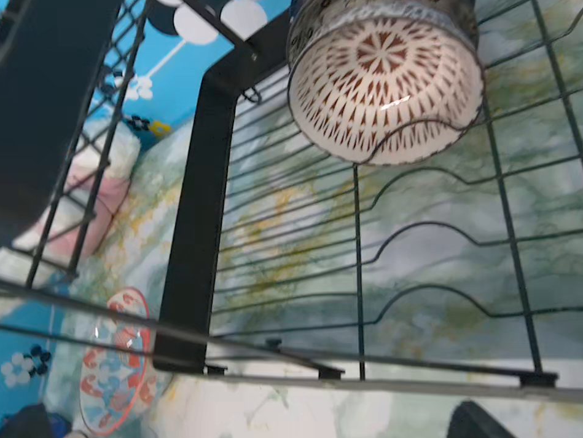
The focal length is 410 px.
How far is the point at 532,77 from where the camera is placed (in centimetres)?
27.1

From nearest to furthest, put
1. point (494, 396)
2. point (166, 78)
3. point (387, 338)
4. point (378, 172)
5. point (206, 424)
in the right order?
1. point (494, 396)
2. point (387, 338)
3. point (378, 172)
4. point (206, 424)
5. point (166, 78)

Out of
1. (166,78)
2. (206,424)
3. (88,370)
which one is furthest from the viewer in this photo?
(166,78)

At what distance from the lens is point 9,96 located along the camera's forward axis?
0.250 ft

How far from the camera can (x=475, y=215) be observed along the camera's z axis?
0.873ft

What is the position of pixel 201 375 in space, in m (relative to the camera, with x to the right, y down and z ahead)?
(-0.075, 0.118, 0.336)

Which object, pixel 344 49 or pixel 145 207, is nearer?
pixel 344 49

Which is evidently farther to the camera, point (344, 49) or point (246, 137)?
point (246, 137)

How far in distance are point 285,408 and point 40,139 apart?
0.270m

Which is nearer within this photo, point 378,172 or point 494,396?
point 494,396

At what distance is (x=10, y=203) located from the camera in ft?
0.249

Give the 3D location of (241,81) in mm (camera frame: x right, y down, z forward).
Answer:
(-55, -140, 436)

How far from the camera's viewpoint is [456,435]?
3.78 inches

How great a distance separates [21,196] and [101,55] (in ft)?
0.128

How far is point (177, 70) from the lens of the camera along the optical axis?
0.526 m

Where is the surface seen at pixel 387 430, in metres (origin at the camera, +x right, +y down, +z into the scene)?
(0.054, 0.115, 0.259)

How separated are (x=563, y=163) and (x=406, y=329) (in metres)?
0.122

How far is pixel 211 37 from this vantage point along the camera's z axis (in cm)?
48.4

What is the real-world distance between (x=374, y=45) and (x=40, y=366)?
2.267 feet

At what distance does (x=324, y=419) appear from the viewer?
0.933 ft

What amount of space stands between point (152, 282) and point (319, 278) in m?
0.240

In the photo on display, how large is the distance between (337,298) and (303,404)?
0.072 metres

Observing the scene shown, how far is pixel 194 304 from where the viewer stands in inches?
14.24
